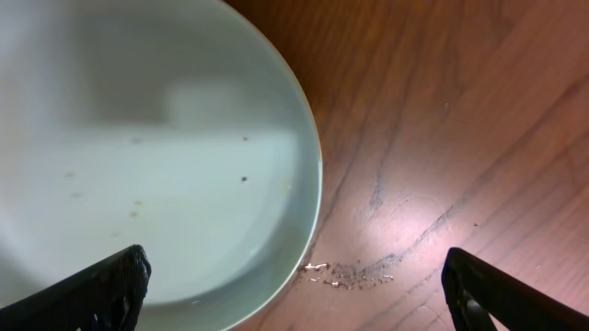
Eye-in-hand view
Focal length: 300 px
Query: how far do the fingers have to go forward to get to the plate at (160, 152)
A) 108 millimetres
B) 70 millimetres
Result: B
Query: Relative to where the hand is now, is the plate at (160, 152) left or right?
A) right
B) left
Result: B
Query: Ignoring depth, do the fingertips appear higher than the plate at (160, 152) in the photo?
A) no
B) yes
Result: A
